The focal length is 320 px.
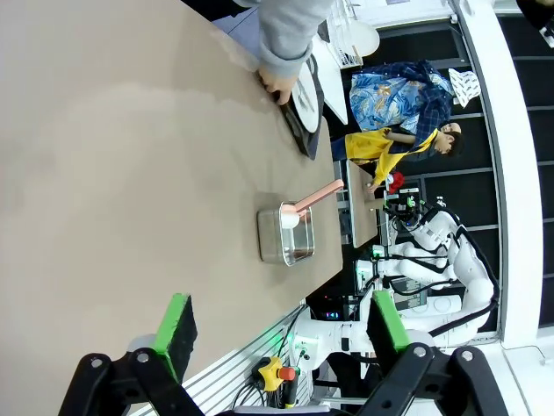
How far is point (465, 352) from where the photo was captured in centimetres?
9.3

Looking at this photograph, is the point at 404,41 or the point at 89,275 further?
the point at 404,41

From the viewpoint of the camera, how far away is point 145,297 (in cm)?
34.8

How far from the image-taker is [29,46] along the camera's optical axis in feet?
0.711

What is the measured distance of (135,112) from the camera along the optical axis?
1.179ft

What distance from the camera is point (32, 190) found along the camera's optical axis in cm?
23.1

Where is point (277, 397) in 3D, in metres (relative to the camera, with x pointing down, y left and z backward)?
(0.578, 0.000, -0.857)

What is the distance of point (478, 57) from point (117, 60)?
17.226 ft

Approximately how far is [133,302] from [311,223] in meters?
0.487

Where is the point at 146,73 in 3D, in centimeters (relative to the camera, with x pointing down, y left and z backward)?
(-18.0, 17.4, -37.5)

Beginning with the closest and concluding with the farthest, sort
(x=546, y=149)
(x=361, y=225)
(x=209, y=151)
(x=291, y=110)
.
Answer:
(x=209, y=151), (x=291, y=110), (x=361, y=225), (x=546, y=149)

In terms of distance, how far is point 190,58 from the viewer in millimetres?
466

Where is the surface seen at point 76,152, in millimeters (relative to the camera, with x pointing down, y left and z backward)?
(-58, 205, -280)

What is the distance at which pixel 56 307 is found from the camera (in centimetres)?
23.9

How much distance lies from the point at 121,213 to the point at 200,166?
6.64 inches

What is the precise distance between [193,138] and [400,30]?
5633mm

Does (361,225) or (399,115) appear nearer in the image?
(399,115)

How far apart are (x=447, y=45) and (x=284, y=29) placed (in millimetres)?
5335

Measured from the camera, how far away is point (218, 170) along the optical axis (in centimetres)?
51.6

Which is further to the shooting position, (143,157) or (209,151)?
(209,151)

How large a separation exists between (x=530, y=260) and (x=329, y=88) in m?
3.909

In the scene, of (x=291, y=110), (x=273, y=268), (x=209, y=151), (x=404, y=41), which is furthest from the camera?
(x=404, y=41)

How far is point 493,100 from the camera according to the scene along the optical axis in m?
3.712
